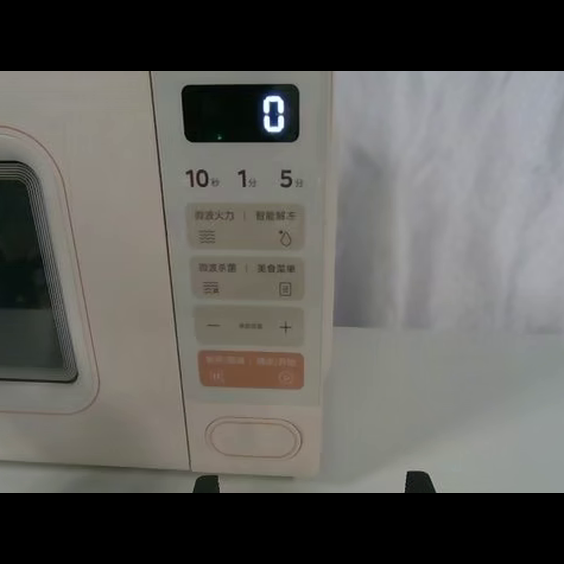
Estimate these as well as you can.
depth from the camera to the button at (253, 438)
It's about 0.278 m away.

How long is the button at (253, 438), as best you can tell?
It measures roughly 0.057 m.

